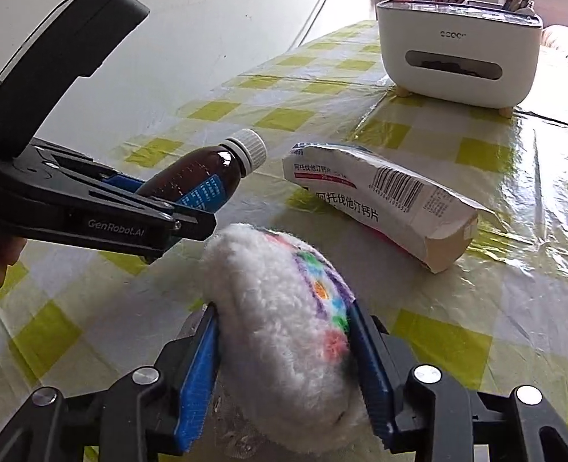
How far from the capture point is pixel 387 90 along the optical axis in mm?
427

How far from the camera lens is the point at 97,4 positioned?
0.096 meters

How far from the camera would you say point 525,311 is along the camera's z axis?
16.7 centimetres

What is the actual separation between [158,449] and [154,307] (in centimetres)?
16.3

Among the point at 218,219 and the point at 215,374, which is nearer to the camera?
the point at 215,374

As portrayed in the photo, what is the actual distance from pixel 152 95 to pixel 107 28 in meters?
0.625

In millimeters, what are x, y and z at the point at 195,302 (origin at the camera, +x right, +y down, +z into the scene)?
(-56, 45, 214)

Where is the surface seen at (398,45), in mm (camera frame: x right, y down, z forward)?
(132, -213, 350)

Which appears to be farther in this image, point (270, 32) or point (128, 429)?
point (270, 32)

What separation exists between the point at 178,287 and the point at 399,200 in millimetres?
150

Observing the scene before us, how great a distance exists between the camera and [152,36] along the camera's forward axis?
23.65 inches

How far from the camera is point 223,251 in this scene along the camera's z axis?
0.412ft

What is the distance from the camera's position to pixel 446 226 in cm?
15.2

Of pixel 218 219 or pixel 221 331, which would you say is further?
pixel 218 219

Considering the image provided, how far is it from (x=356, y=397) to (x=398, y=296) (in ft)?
0.346

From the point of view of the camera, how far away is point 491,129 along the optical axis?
1.061 feet

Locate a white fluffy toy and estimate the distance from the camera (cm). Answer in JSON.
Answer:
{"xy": [280, 339], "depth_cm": 10.2}

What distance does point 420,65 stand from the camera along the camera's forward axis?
352 millimetres
